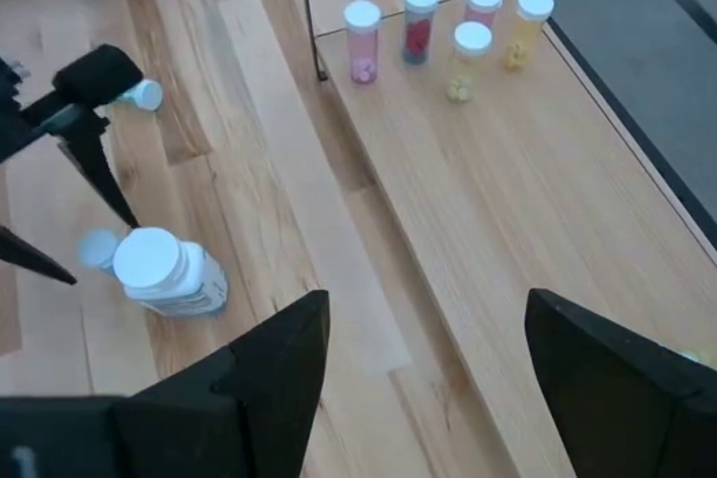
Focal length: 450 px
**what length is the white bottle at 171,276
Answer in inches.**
3 inches

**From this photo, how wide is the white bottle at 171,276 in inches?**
2 inches

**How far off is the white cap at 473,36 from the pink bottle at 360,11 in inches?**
3 inches

